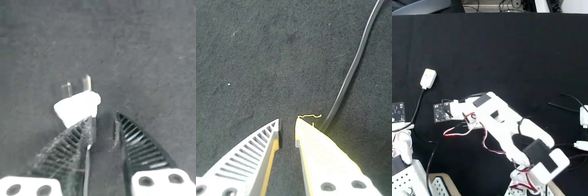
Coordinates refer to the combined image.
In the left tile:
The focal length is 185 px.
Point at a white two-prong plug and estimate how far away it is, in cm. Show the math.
Position in the image: (79, 104)
Endpoints: (54, 110), (97, 93)
Span in pixels = sqrt((97 - 54)^2 + (110 - 93)^2) = 46 px
True span: about 3.0 cm
Distance from the camera = focal length * true span / span in pixels = 185 * 3.0 / 46 = 12.1 cm
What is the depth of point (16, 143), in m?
0.124
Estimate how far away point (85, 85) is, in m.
0.117
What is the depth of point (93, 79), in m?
0.116
